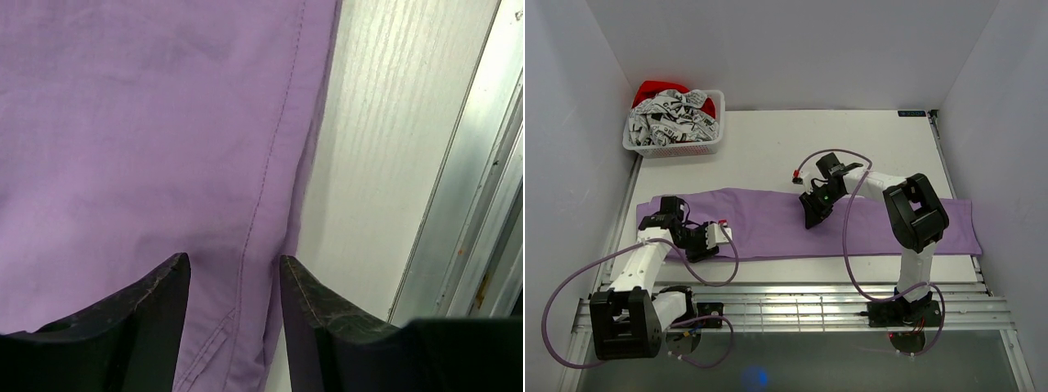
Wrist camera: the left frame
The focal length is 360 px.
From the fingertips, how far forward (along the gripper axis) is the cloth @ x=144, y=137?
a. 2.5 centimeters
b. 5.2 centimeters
b. 5.2 centimeters
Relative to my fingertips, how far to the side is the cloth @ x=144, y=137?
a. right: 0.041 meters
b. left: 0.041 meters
b. left: 0.041 meters
